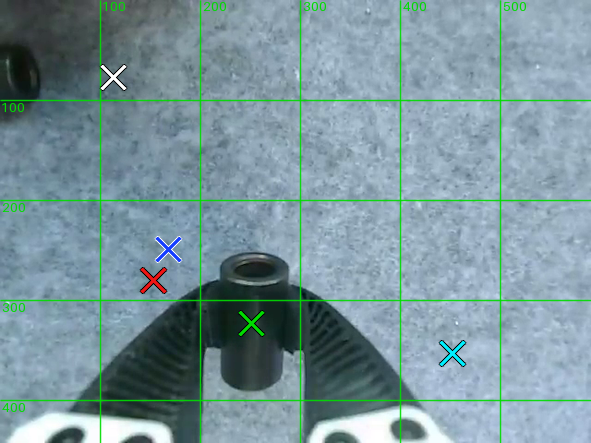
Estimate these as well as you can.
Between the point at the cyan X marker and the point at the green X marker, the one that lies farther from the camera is the point at the cyan X marker.
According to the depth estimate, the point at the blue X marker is 0.15 m from the camera.
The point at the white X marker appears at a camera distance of 0.15 m.
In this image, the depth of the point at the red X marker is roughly 0.15 m.
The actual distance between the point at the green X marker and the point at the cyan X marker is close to 0.08 m.
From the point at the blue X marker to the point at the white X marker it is 0.06 m.
